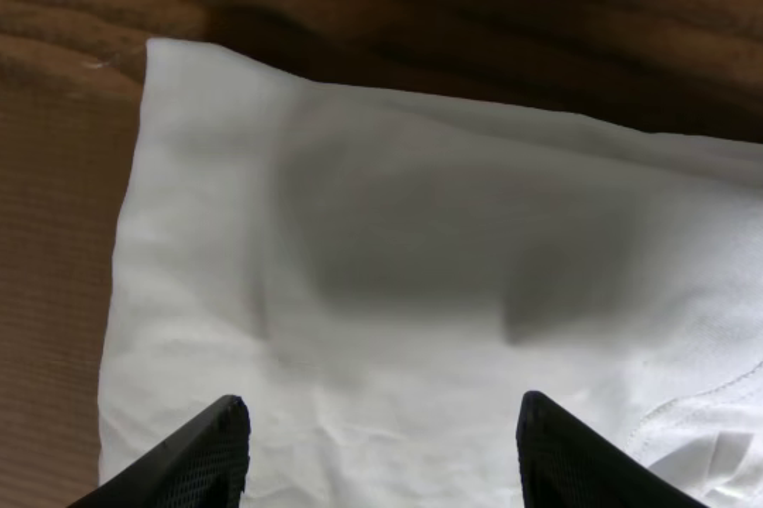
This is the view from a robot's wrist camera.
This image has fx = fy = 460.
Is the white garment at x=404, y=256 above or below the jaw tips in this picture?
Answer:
above
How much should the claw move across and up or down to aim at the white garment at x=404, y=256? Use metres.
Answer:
0.010 right, then 0.015 up
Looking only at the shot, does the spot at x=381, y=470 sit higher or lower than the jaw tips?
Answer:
lower
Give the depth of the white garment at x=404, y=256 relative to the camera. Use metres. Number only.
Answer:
0.129
